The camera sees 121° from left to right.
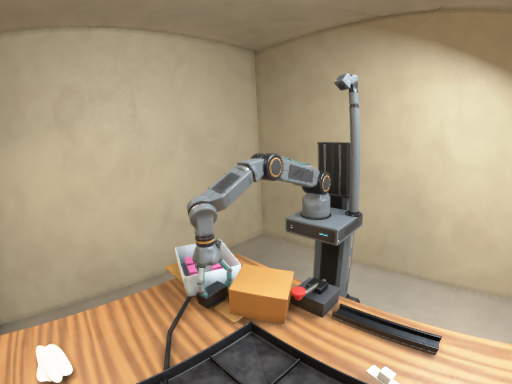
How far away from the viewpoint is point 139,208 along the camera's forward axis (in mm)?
2108

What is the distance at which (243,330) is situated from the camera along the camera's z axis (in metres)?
0.627

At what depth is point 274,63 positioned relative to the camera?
265.1cm

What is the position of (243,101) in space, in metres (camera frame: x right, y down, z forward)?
(-0.153, -1.106, 2.830)

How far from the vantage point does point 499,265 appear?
1270mm

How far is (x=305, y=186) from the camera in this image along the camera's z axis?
1.079 meters

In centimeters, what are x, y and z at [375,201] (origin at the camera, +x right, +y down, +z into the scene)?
(114.1, 9.1, 213.1)

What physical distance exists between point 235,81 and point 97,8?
1784mm

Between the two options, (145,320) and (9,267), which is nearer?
(145,320)

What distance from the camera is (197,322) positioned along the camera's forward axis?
0.698 metres

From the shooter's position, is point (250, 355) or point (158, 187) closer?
point (250, 355)

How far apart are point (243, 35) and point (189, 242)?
2352 millimetres

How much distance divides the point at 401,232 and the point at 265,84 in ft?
7.484

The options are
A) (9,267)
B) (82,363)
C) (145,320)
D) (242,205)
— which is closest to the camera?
(82,363)

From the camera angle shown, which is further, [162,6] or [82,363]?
[162,6]

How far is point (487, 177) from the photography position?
4.333ft

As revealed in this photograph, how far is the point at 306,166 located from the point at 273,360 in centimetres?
77.3

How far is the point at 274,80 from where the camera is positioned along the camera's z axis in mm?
2710

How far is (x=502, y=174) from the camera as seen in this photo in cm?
121.4

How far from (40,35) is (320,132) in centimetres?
287.5

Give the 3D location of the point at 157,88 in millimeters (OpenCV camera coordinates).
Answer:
(-946, -994, 2060)

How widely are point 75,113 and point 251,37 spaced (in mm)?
1970

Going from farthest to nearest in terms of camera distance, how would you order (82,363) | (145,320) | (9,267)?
(9,267)
(145,320)
(82,363)
